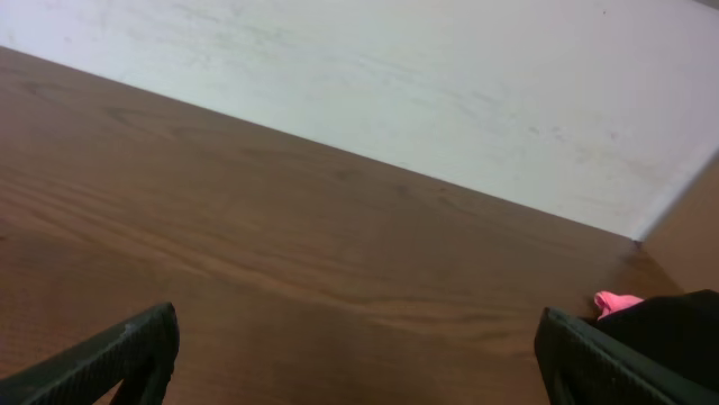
[request] quick q: pixel (492, 18) under 260mm from the cam? True or false?
[reply] false
[request] Assess if pixel (425, 162) is at a larger distance from the camera than pixel (479, 324). True or false?
[reply] true
[request] Which object, pixel (316, 231) or pixel (107, 21), has more distance to the camera?
[reply] pixel (107, 21)
[request] Roughly how far is pixel (72, 297) from pixel (425, 162) in the actual scene?
[reply] 504mm
[request] hey which is further back, pixel (354, 42) or pixel (72, 297)
[reply] pixel (354, 42)
